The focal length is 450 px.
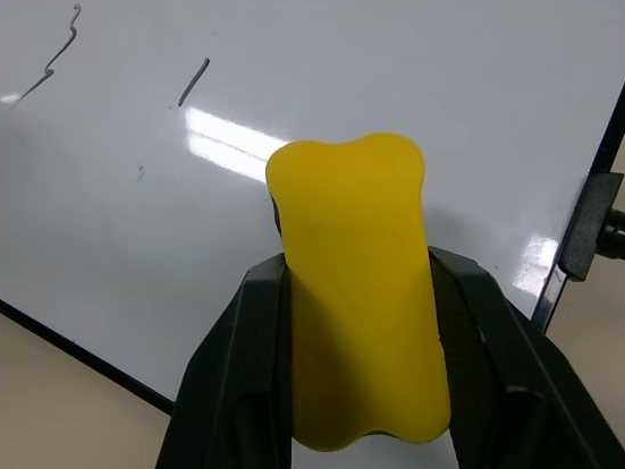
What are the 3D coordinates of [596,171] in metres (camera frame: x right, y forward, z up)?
(0.085, 0.133, 0.019)

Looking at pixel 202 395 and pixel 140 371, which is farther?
pixel 140 371

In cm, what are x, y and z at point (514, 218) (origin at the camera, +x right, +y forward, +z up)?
(6.3, 13.9, 0.5)

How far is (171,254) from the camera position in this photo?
16.8 centimetres

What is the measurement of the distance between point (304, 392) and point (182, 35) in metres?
0.16

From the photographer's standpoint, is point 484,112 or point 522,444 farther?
point 484,112

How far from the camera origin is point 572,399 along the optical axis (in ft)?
0.20

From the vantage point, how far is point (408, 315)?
87 mm

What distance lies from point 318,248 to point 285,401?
33mm

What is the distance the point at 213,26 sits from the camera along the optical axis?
0.590 ft

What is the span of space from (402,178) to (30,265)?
0.16m

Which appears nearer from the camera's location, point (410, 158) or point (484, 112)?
point (410, 158)

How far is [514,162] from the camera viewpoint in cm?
14.3

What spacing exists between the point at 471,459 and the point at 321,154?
0.07 m

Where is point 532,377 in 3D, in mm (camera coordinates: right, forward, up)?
(31, 63, -20)

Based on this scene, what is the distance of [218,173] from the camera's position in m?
0.17

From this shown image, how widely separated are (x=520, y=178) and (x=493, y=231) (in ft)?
0.06

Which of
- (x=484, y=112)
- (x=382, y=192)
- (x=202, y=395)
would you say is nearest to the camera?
(x=202, y=395)

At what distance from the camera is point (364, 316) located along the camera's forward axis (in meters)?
0.09

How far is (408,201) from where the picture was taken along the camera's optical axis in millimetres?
97

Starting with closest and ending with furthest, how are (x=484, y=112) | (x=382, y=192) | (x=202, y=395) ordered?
(x=202, y=395) → (x=382, y=192) → (x=484, y=112)

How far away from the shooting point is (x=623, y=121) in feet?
0.44

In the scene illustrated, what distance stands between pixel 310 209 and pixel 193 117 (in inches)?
3.96
